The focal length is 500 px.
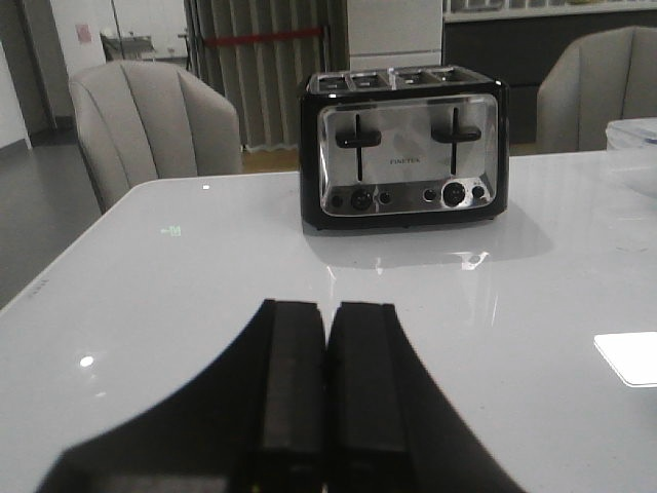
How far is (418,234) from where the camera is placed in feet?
2.08

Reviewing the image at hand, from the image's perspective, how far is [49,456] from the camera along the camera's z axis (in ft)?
1.11

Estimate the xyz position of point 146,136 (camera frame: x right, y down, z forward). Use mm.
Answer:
(-555, -265, 1532)

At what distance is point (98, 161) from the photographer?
1372 mm

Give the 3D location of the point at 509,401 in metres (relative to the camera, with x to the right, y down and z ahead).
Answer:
(0.128, 0.125, 0.359)

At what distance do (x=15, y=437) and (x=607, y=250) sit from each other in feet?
1.91

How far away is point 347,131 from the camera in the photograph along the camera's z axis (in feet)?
2.00

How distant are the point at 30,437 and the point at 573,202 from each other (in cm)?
67.1

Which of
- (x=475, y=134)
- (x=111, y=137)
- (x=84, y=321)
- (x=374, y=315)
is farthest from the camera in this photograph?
(x=111, y=137)

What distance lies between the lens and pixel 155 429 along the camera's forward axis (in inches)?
2.68

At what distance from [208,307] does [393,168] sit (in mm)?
277

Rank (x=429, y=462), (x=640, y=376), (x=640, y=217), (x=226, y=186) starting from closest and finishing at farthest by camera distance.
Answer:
(x=429, y=462) → (x=640, y=376) → (x=640, y=217) → (x=226, y=186)

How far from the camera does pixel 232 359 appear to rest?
9.1cm

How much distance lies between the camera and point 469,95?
584 mm

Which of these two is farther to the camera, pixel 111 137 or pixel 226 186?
pixel 111 137

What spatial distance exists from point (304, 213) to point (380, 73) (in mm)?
255

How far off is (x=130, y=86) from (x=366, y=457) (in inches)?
63.15

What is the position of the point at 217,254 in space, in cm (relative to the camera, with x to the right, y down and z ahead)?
(-13.7, 3.7, 61.6)

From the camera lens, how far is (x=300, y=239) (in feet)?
2.11

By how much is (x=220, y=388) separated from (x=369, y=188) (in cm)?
55.8

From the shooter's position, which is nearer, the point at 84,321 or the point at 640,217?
the point at 84,321

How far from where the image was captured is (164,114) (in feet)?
5.05

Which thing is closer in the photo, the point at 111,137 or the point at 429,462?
the point at 429,462
